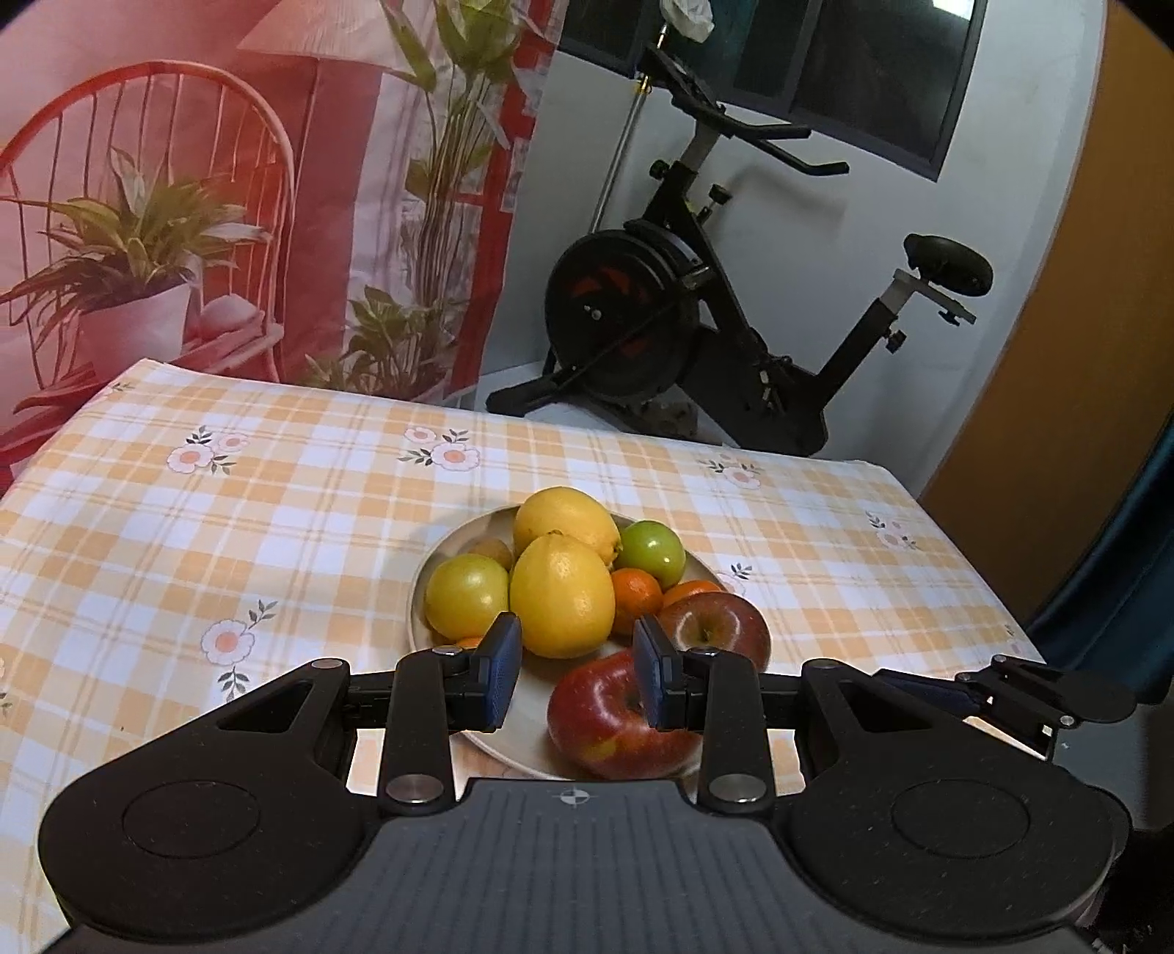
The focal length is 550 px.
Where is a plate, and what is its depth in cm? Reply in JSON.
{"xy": [523, 743], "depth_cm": 24.3}
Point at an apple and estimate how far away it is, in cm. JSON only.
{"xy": [723, 621], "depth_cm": 25.9}
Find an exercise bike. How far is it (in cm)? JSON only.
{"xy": [625, 293], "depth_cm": 132.8}
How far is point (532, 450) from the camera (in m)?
0.46
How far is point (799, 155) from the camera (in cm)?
116.7
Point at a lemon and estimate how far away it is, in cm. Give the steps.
Location: (569, 511)
Endpoints: (515, 518), (618, 530)
Apparent size = sqrt((618 - 515)^2 + (530 - 518)^2) = 104 px
True size: about 6.0 cm
Depth = focal length * true size / apparent size = 550 * 6.0 / 104 = 31.7 cm
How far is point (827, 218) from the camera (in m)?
1.20
